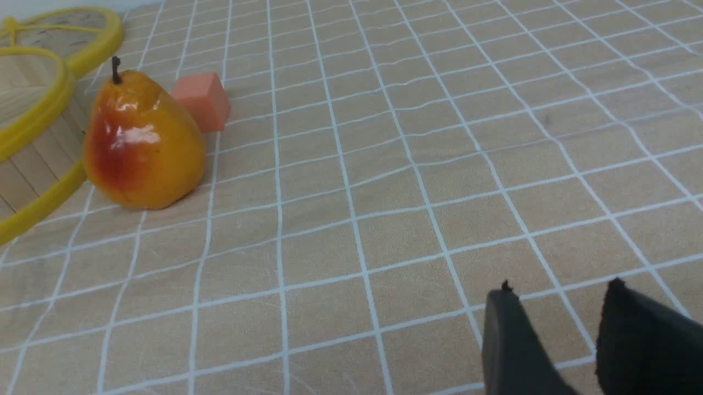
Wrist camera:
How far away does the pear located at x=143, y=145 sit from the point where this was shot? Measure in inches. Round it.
13 inches.
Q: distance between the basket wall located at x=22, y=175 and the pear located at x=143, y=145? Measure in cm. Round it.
11 centimeters.
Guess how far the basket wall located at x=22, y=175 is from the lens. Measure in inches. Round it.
14 inches.
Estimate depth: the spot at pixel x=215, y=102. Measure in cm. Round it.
42 centimeters.
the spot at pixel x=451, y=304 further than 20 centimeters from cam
Yes.
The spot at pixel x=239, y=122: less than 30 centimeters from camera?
No.
